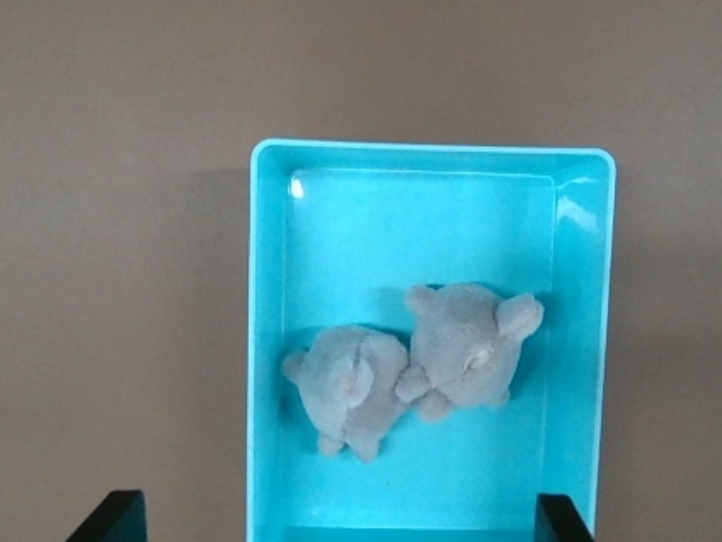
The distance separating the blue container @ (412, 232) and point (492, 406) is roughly 15.3 cm.
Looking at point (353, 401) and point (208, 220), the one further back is point (208, 220).
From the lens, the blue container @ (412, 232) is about 54.2 cm away.
